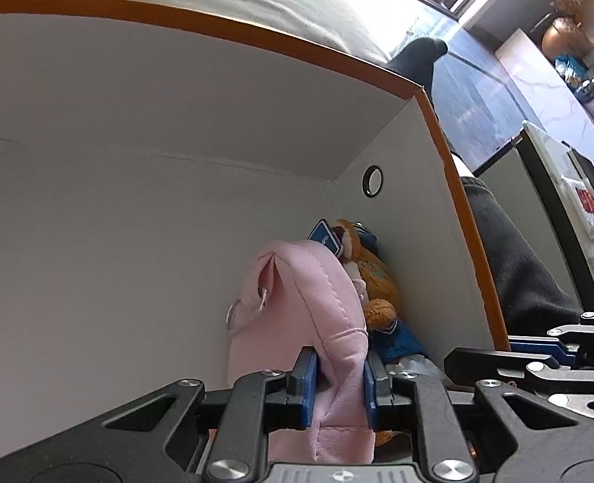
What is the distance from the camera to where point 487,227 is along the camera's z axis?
10.85 inches

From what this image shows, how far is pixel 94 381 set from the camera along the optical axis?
160 mm

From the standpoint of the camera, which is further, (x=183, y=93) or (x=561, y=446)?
(x=183, y=93)

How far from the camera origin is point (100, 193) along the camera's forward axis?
0.20 metres

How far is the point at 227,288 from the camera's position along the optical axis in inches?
8.45

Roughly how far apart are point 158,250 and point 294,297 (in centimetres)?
10.2

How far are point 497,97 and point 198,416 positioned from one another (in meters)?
2.23

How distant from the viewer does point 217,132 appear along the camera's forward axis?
230 millimetres

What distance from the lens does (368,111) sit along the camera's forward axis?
230 mm

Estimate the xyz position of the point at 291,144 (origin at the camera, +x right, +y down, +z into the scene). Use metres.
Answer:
(-0.005, -0.064, 0.248)

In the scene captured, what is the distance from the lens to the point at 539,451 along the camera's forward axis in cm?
5.3

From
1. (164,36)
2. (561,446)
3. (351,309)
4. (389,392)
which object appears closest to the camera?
(561,446)

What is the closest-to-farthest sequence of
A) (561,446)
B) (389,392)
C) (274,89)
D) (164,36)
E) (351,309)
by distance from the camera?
1. (561,446)
2. (389,392)
3. (351,309)
4. (164,36)
5. (274,89)

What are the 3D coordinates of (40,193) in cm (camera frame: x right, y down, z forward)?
(-15.4, -3.1, 18.8)

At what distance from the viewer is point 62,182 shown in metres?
0.20

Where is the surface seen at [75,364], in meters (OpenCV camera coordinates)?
(-0.112, 0.058, 0.159)

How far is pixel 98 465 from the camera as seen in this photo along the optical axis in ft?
0.18

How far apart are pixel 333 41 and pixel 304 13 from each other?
6.2 cm

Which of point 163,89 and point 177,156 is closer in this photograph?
point 163,89

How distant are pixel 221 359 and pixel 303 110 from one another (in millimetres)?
152

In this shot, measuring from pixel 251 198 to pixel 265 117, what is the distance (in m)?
0.05

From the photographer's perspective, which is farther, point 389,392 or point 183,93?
point 183,93

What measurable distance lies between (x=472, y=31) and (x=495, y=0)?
1.016ft
